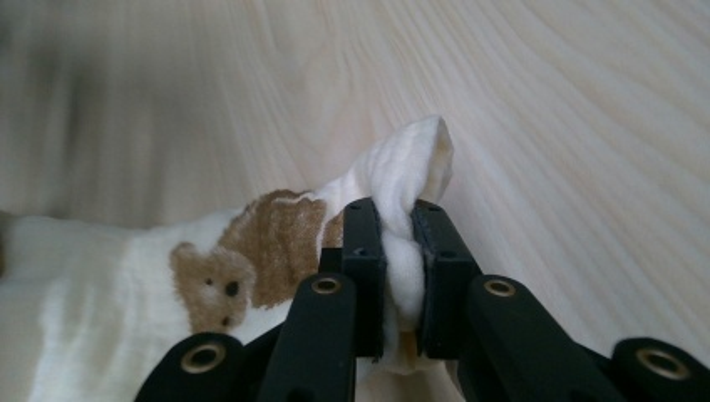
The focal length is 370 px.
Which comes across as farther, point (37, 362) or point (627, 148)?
point (627, 148)

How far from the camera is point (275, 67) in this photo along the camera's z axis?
0.595 feet

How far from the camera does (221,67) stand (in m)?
0.187

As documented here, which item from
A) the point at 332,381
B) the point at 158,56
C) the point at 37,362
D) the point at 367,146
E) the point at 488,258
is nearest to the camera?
the point at 332,381

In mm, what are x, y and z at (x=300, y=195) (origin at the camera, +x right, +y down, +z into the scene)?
(-15, -2, 102)

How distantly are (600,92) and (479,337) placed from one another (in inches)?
5.41

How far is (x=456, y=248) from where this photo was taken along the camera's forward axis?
75mm

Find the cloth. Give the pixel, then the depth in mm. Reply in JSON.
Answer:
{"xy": [411, 168], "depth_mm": 96}

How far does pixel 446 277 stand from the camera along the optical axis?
71mm

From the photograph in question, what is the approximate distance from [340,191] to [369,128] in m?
0.060

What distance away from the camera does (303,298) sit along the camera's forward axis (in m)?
0.064

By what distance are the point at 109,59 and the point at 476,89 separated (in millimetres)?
199

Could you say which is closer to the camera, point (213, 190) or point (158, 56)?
point (213, 190)

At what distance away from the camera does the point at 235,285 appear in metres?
0.091

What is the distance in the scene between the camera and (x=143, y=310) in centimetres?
9.4

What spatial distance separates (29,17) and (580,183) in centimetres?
33.2

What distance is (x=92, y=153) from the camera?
0.172m

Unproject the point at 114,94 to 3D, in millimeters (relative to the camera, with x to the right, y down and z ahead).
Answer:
(-126, -56, 189)
